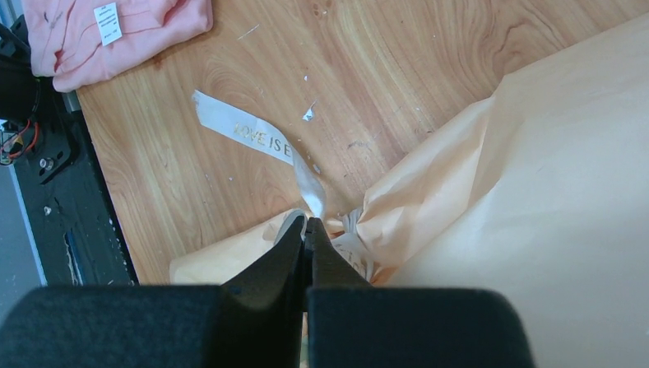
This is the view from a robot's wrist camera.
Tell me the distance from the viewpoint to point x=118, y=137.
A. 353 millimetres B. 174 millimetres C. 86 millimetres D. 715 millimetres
A. 353 millimetres
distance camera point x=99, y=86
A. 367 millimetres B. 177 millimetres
A. 367 millimetres
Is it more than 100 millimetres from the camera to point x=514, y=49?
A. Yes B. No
A. Yes
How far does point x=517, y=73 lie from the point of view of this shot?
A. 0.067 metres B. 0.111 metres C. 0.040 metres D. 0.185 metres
D. 0.185 metres
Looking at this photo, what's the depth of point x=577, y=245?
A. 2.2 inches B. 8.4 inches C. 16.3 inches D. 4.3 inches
D. 4.3 inches
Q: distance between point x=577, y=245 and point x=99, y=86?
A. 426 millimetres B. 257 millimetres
A. 426 millimetres
